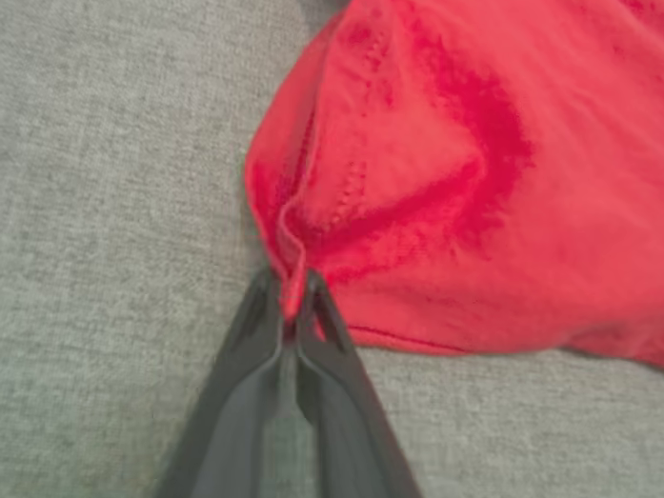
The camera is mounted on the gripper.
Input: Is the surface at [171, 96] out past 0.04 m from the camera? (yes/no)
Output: yes
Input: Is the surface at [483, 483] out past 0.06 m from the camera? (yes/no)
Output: yes
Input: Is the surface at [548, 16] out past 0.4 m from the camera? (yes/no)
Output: no
